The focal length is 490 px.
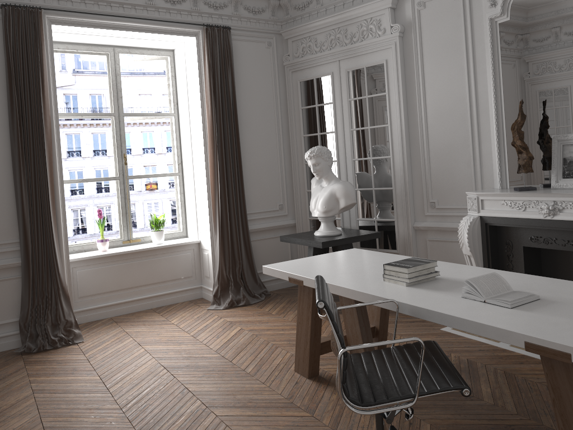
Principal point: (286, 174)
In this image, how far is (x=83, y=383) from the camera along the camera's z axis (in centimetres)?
361

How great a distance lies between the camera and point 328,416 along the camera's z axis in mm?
2890

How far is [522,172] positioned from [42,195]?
167 inches

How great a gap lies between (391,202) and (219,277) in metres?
2.04

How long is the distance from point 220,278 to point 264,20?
3.10 m

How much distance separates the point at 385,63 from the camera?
516cm

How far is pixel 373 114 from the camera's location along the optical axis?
209 inches

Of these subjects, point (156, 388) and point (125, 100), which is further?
point (125, 100)

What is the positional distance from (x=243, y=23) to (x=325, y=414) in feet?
14.5

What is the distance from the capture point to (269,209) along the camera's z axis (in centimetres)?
601

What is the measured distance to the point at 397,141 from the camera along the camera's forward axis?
5134mm

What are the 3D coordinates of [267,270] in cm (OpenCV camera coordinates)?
(-14, 70, 364)

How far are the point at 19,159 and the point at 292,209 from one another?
3.08 m

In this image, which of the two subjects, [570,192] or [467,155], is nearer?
[570,192]

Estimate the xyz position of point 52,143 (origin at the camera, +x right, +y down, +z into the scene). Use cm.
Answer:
(-222, -30, 469)

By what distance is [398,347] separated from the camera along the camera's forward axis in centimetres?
244

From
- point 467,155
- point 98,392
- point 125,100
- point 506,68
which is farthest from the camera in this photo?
point 125,100

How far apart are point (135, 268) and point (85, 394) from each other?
2128mm

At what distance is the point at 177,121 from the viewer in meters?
6.10

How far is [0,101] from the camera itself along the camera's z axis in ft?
14.8

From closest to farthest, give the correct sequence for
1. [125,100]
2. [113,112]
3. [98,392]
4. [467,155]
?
[98,392]
[467,155]
[113,112]
[125,100]

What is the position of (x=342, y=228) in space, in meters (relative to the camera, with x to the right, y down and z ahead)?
(0.62, 0.60, 5.55)

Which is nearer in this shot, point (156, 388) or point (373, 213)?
point (156, 388)
